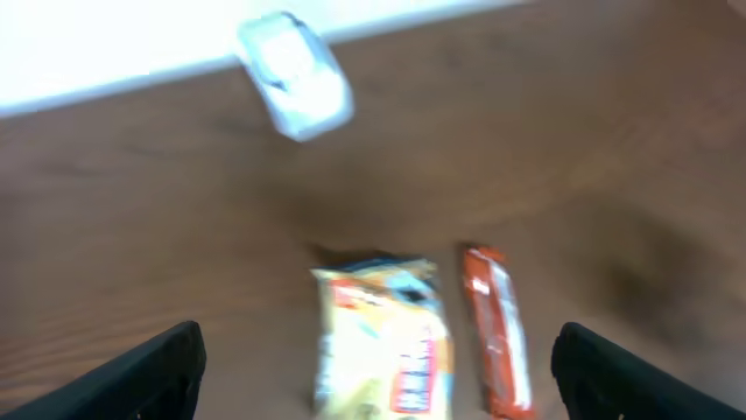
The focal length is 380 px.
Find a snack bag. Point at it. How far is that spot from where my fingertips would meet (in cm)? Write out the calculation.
Where the fingertips would meet: pixel (372, 344), depth: about 9.5 cm
Snack bag: pixel (487, 286), depth: about 40.6 cm
Forward = object depth - fingertip depth = 40.6 - 9.5 = 31.1 cm
Right of the fingertips: about 12.1 cm
Down from the fingertips: about 4.8 cm
Distance = sqrt(forward^2 + right^2 + down^2) = sqrt(31.1^2 + 12.1^2 + 4.8^2) = 33.7 cm
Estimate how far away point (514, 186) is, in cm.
46.8
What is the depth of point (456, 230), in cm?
44.0
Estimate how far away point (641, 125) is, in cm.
51.9
